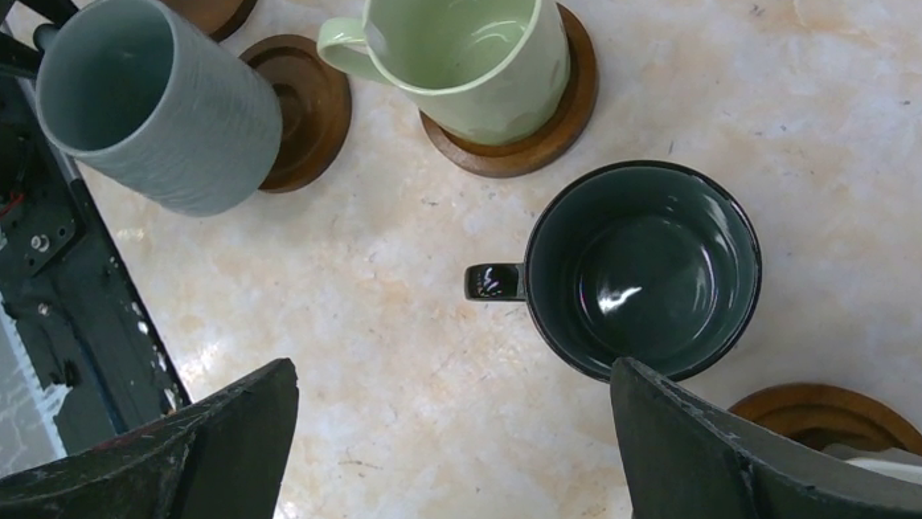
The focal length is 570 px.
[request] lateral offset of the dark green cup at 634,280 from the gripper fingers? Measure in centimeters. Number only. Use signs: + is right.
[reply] +9.1
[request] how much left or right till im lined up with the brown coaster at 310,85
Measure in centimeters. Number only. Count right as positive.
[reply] -10.2
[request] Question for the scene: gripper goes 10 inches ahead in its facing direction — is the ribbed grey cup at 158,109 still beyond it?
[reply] No
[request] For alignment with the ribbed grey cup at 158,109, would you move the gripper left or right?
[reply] left
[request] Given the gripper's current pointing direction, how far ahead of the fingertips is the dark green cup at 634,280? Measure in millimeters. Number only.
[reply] 118
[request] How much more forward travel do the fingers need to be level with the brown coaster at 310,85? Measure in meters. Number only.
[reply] 0.275
